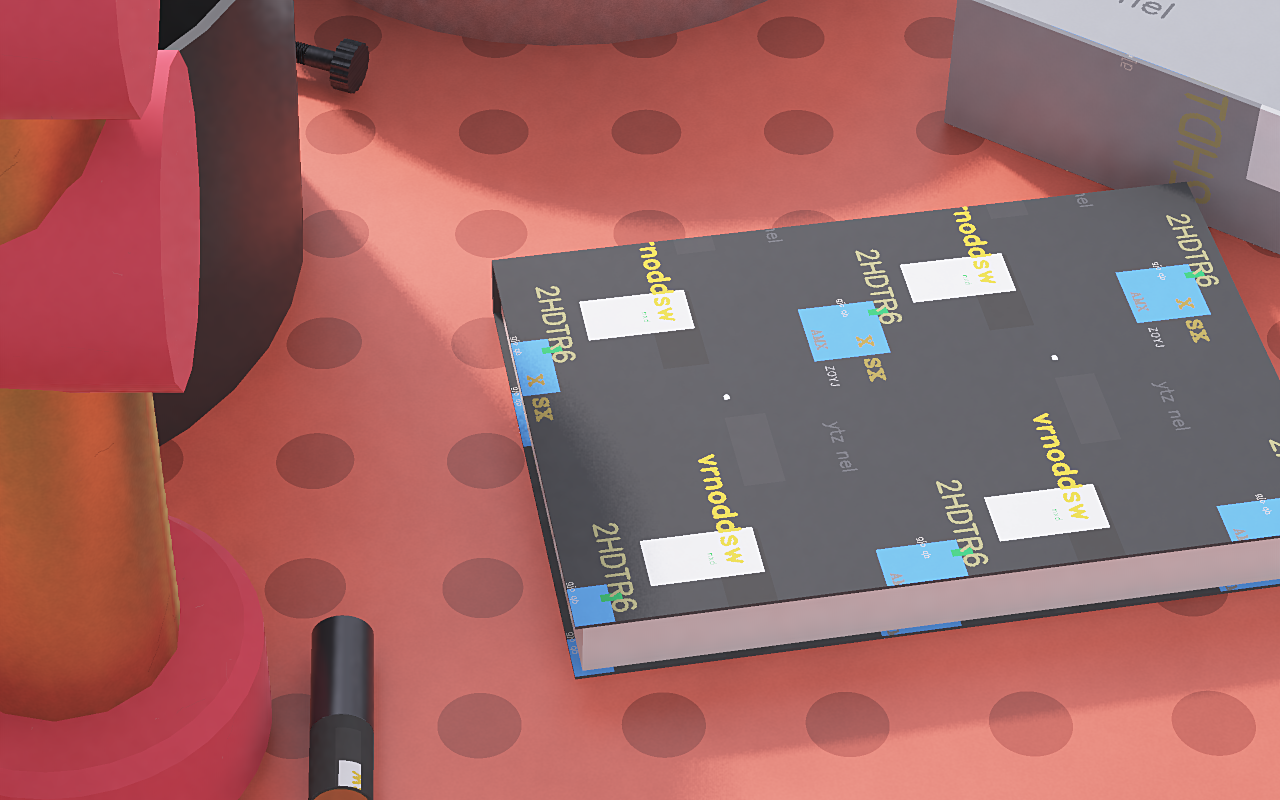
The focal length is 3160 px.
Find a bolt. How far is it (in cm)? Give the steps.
Position in the image: (338, 63)
Opposite edges: (310, 66), (367, 66)
Span in pixels = 367 − 310 = 57 px
Actual span ≈ 1.6 cm
Distance = focal length × actual span ÷ span in pixels = 3160 × 1.6 ÷ 57 = 88.7 cm
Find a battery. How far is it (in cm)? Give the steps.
Position in the image: (341, 710)
Opposite edges: (310, 707), (373, 707)
Span in pixels = 373 − 310 = 63 px
Actual span ≈ 1.4 cm
Distance = focal length × actual span ÷ span in pixels = 3160 × 1.4 ÷ 63 = 70.2 cm
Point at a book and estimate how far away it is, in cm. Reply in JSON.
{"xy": [890, 426], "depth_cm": 76.0}
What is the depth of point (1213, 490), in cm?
74.7
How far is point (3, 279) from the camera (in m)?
0.574
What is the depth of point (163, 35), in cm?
87.3
